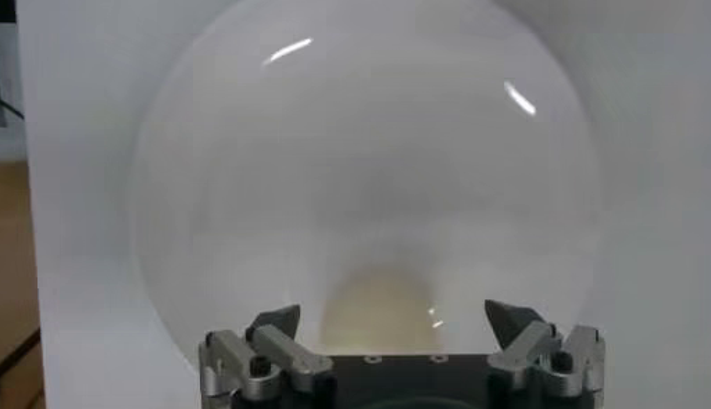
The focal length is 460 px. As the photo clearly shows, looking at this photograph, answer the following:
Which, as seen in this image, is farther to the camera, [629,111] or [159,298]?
[629,111]

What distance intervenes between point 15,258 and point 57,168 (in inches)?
34.46

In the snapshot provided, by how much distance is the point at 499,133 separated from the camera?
0.315m

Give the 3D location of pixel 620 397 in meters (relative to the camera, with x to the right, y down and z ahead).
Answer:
(0.207, 0.151, 0.345)

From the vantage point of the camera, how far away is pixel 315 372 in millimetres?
147

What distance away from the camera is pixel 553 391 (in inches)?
5.64

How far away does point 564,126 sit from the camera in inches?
12.14

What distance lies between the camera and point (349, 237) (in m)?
0.319

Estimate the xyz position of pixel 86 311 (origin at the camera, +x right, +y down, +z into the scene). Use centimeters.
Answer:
(-18.1, 7.2, 31.5)

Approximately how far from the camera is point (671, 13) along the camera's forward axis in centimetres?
32.8

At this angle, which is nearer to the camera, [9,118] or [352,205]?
[352,205]

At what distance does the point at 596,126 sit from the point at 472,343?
0.183 meters

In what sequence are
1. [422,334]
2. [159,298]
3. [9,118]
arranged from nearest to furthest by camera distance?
[159,298] < [422,334] < [9,118]

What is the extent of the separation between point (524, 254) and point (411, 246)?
3.19 inches

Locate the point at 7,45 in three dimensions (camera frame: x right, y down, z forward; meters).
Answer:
(-0.555, -0.255, 0.751)

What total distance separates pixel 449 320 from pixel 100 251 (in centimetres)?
24.4

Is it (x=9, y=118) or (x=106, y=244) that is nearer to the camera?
(x=106, y=244)

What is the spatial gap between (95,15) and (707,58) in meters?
0.436

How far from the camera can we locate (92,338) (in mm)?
316

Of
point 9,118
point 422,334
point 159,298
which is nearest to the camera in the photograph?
point 159,298

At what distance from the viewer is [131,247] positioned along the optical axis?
0.317 metres

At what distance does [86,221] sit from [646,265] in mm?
404

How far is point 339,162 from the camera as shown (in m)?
0.314
